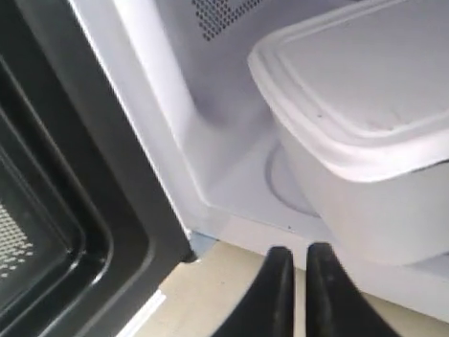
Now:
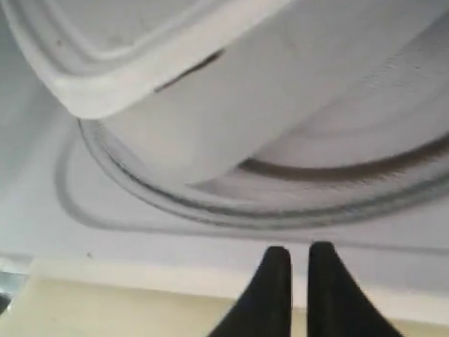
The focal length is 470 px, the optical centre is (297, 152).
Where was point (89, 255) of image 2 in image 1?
[286, 229]
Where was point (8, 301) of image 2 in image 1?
[197, 256]
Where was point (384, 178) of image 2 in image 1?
out of view
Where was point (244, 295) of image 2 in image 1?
on the gripper
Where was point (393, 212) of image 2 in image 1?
out of view
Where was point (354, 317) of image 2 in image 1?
on the gripper
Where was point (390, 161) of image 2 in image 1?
out of view
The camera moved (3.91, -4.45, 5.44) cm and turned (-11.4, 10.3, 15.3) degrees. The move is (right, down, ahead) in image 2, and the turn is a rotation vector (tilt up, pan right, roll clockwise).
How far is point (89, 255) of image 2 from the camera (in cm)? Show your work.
Match in image 1: (286, 229)
Lens distortion: small
Without the rotation = (286, 229) rotated by (11.4, -10.3, -15.3) degrees = (210, 148)
Disparity in x = 210 - 89 = 121 px
Pixels from centre = 210 - 297 = -87 px
Depth = (focal length * move right - pixels from centre * move ahead) / disparity = (470 * 3.91 - (-87) * 5.44) / 121 = (1837.7 - (-473.28)) / 121 = 2310.98 / 121 = 19.1 cm
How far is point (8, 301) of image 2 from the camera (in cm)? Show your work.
Match in image 1: (197, 256)
Lens distortion: small
Without the rotation = (197, 256) rotated by (11.4, -10.3, -15.3) degrees = (129, 199)
Disparity in x = 129 - 8 = 121 px
Pixels from centre = 129 - 297 = -168 px
Depth = (focal length * move right - pixels from centre * move ahead) / disparity = (470 * 3.91 - (-168) * 5.44) / 121 = (1837.7 - (-913.92)) / 121 = 2751.62 / 121 = 22.7 cm
